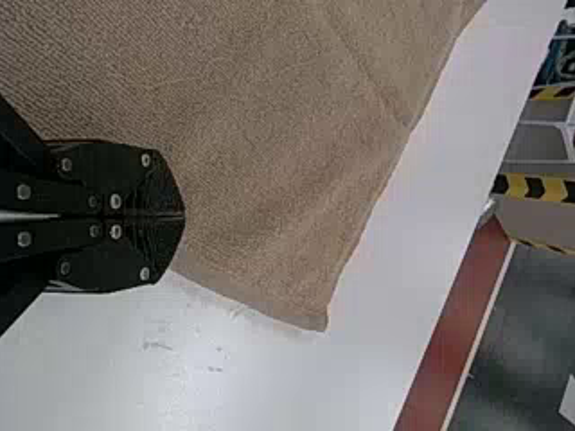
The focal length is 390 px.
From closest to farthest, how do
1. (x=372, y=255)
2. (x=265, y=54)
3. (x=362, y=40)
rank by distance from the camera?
(x=265, y=54) < (x=362, y=40) < (x=372, y=255)

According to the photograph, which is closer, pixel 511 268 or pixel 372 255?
pixel 372 255

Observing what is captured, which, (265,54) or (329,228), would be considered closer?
(265,54)

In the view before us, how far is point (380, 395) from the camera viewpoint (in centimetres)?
39.5

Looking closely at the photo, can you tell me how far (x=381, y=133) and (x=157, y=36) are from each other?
0.617ft

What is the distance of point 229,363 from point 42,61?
0.657 ft

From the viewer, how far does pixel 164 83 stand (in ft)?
0.670

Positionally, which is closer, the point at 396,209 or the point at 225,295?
the point at 225,295

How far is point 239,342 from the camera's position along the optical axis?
268mm

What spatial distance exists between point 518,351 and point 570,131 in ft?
7.882

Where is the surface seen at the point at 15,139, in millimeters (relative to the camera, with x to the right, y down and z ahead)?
(-85, -24, 128)

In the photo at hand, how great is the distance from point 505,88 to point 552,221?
2151 millimetres

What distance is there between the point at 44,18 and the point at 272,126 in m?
0.126

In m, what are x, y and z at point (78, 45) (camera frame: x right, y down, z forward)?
(-0.093, -0.076, 0.179)

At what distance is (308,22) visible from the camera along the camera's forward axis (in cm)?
25.6

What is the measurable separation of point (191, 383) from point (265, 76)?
0.197 m

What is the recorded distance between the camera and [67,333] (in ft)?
0.652

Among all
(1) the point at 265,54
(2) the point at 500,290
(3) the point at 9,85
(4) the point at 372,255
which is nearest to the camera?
(3) the point at 9,85

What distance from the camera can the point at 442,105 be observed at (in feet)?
1.264

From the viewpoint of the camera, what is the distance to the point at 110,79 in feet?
0.620

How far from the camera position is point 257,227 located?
0.254 metres

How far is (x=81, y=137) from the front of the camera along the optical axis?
184mm

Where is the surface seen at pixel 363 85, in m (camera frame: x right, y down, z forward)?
(0.059, -0.101, 0.298)
